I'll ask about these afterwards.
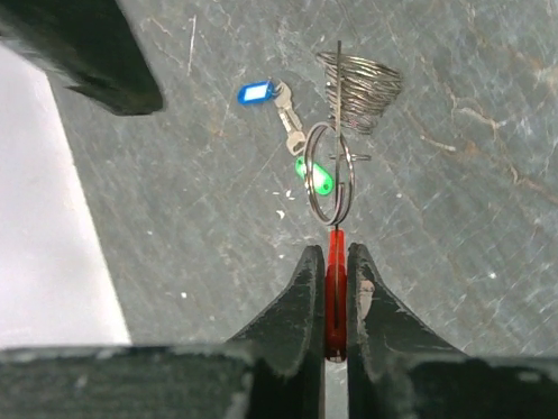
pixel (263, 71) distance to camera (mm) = 515
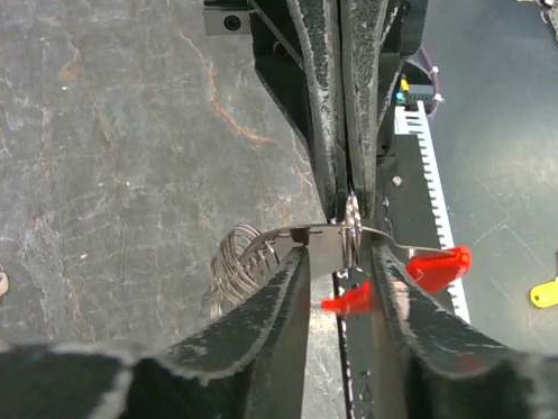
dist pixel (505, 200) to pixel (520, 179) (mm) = 39
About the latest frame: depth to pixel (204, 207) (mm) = 488
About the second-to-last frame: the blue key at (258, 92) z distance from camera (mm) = 517
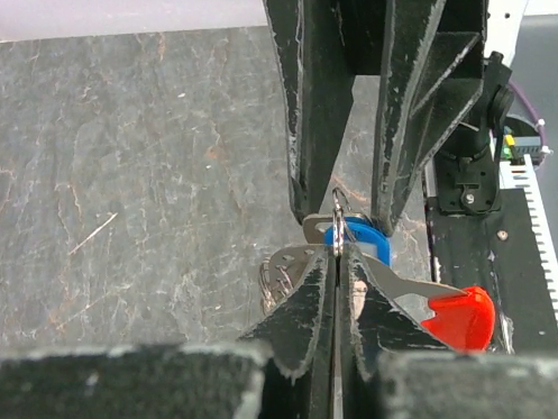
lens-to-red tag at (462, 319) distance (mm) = 169
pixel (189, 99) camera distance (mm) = 703
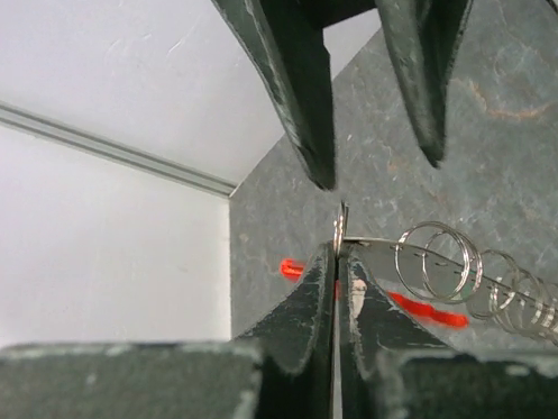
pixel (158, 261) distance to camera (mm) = 927
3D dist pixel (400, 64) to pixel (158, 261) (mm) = 844
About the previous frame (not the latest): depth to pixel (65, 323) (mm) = 547
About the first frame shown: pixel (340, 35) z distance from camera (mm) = 449
